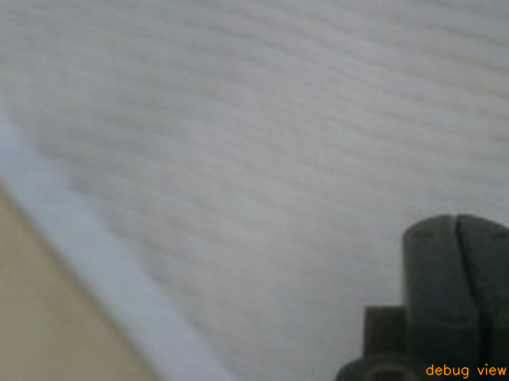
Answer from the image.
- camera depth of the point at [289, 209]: 16 centimeters
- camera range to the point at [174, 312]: 16 centimeters
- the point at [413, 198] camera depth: 16 centimeters
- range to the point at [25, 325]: 16 centimeters
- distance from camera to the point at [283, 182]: 17 centimeters
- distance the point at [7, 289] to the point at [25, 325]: 1 centimeter
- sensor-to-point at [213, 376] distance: 15 centimeters
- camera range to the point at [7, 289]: 17 centimeters
